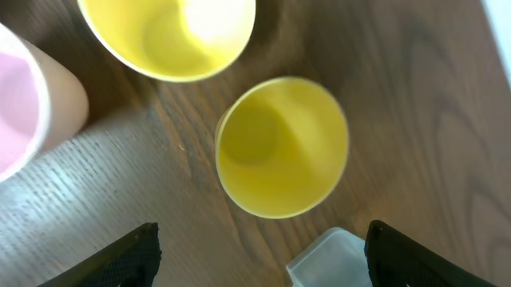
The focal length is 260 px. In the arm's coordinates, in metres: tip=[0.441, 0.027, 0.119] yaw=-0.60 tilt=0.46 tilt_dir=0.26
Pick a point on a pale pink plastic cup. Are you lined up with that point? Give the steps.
Pale pink plastic cup: at (43, 96)
Where the gripper would land: (229, 199)
Error right in the picture: about -0.078 m
Error up in the picture: about 0.051 m
Picture right, in the arm's axes = (cos(yaw), sin(yaw)) = (cos(-0.60), sin(-0.60)) = (0.825, -0.565)
Picture up, in the arm's axes = (-sin(yaw), cos(yaw)) = (0.565, 0.825)
Move = error right * picture right + error up * picture up = -0.078 * (0.825, -0.565) + 0.051 * (0.565, 0.825) = (-0.036, 0.086) m
New position = tip + move = (0.441, 0.027) + (-0.036, 0.086) = (0.405, 0.113) m
Length of the move = sqrt((-0.036)^2 + 0.086^2) = 0.093 m
Lined up (within 0.02 m)? 0.093 >= 0.02, so no
